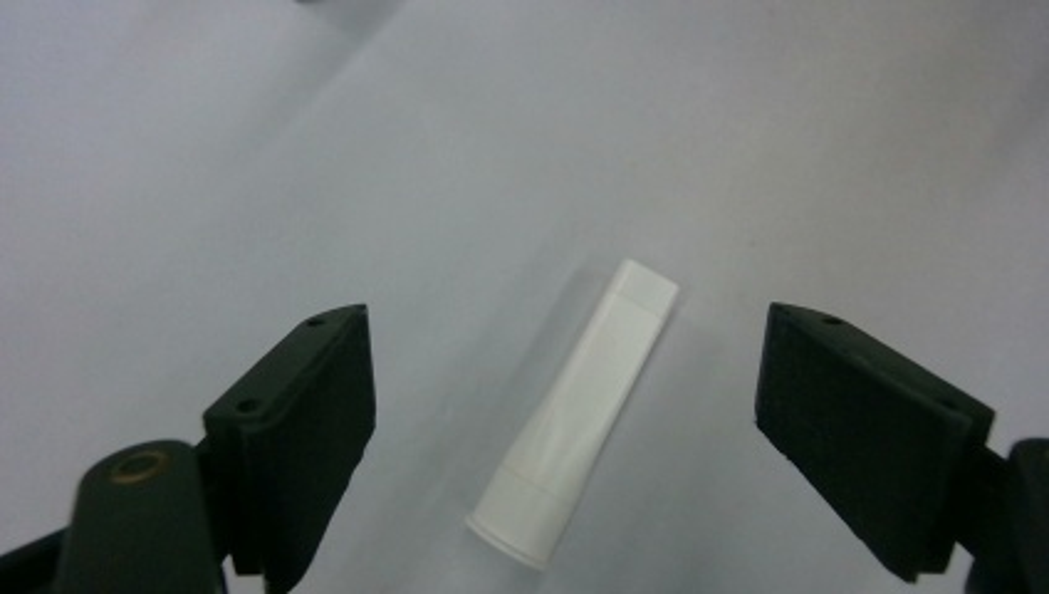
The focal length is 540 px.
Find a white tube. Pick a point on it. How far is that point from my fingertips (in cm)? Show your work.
Where the fingertips would meet: pixel (569, 333), depth ≈ 11.4 cm
White tube: pixel (518, 518), depth ≈ 14.0 cm
Ahead = object depth - fingertip depth = 14.0 - 11.4 = 2.6 cm
Right of the fingertips ≈ -1.1 cm
Down from the fingertips ≈ 5.0 cm
Distance = √(ahead² + right² + down²) = √(2.6² + (-1.1)² + 5.0²) = 5.7 cm
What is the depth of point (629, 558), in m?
0.161
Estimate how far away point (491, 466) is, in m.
0.165
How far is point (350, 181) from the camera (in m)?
0.181
